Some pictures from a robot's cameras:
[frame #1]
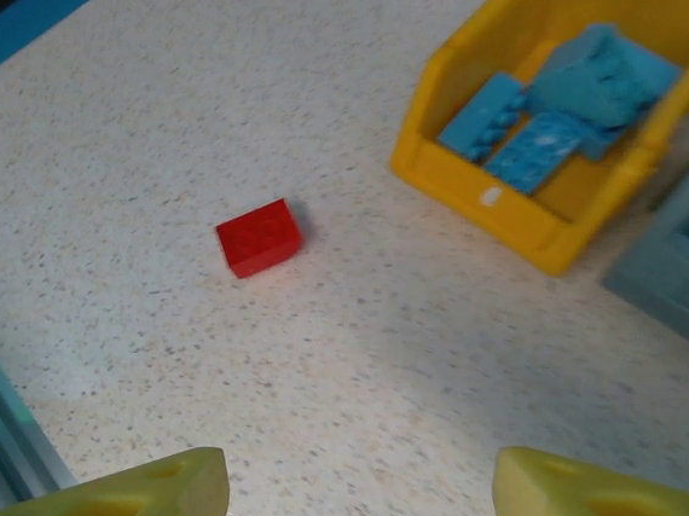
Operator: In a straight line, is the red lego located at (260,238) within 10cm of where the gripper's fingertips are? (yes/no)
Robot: no
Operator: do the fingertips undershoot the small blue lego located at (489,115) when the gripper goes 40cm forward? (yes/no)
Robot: no
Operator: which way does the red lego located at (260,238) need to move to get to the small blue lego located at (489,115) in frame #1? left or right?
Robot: right
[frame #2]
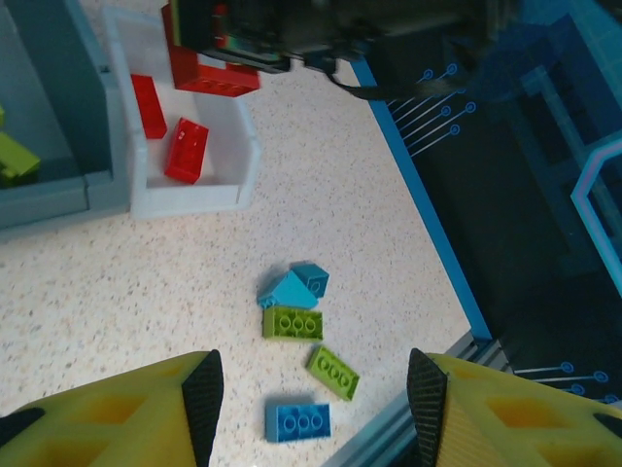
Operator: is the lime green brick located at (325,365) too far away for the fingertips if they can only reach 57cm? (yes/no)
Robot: no
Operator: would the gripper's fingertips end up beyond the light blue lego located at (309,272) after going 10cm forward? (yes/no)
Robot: no
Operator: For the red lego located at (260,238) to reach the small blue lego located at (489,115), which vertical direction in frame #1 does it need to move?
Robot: up
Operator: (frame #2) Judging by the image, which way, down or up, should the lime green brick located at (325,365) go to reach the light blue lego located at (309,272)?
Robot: up
